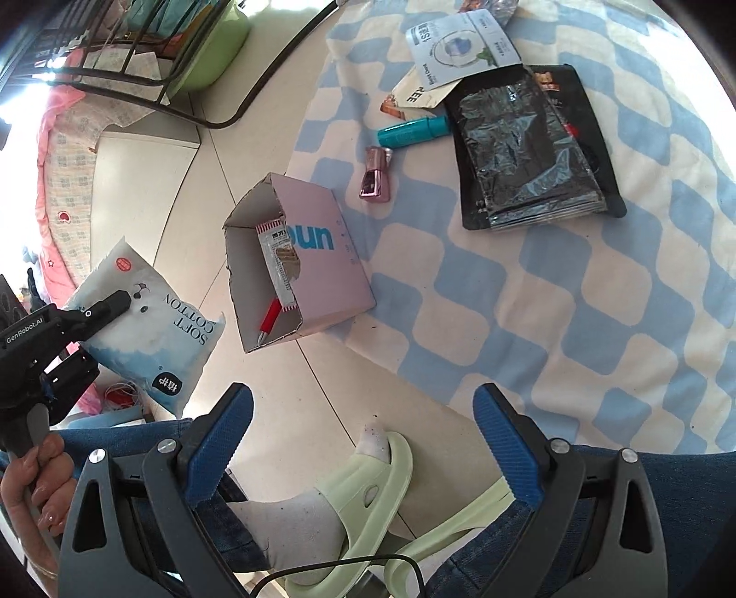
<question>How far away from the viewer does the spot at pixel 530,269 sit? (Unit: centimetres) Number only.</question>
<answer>20.6</answer>
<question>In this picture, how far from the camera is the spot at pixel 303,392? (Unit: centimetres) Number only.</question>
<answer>35.7</answer>
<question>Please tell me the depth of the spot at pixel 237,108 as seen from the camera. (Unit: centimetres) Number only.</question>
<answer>38.4</answer>
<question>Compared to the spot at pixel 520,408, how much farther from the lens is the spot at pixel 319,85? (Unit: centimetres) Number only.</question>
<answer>7.1</answer>
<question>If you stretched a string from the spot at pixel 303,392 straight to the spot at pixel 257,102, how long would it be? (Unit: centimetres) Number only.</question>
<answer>46.8</answer>
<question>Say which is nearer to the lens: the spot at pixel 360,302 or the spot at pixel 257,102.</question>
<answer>spot at pixel 360,302</answer>
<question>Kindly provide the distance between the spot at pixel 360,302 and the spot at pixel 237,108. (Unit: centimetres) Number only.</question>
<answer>44.2</answer>
